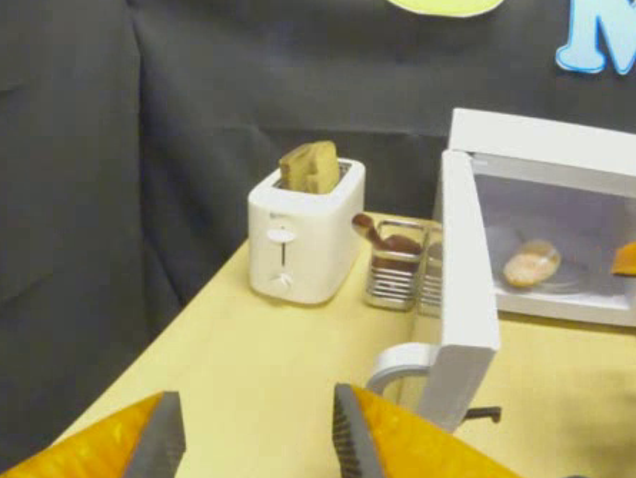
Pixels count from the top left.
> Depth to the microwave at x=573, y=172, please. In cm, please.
52.0
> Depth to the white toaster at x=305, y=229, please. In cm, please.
61.6
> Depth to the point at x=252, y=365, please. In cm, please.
55.9
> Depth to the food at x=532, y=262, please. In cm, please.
60.6
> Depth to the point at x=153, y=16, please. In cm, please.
84.5
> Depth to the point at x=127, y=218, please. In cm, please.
97.9
